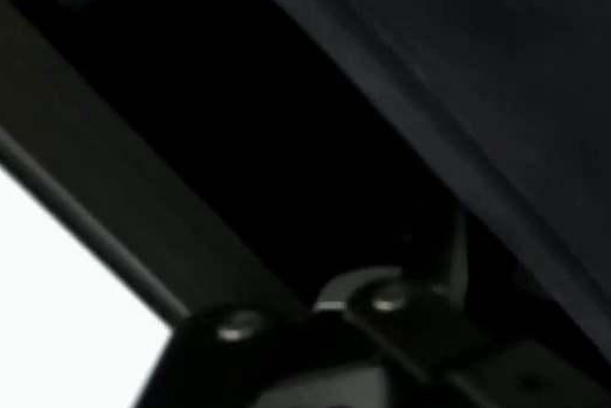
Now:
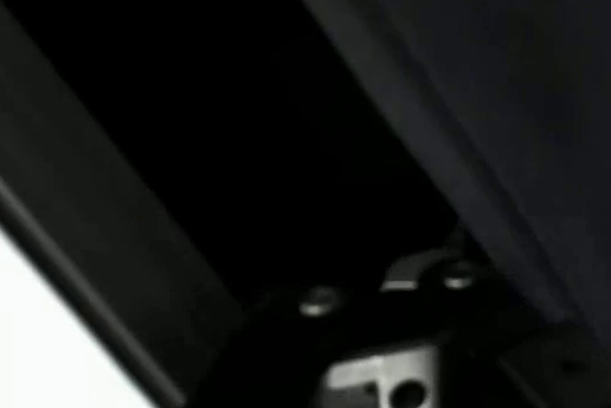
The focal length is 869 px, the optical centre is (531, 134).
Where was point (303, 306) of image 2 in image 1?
on the gripper
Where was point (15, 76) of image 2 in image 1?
[158, 196]
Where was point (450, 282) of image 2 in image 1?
on the gripper
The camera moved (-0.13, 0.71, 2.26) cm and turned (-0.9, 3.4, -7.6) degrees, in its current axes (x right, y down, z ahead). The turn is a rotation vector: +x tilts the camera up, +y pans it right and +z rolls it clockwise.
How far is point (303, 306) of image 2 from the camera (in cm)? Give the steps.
Match in image 1: it moves with the camera, so can't triangulate
Estimated depth ≈ 11.1 cm
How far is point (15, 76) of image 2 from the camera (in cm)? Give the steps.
Match in image 1: (158, 196)
Lens distortion: small
Corrected for the turn = (158, 196) rotated by (0.9, -3.4, 7.6) degrees = (91, 129)
Disparity in x = 91 - 15 = 76 px
Pixels from centre = 91 - 531 = -440 px
Depth = (focal length * move right - pixels from centre * move ahead) / disparity = (869 * (-0.13) - (-440) * 2.26) / 76 = (-112.97 - (-994.4)) / 76 = 881.43 / 76 = 11.6 cm
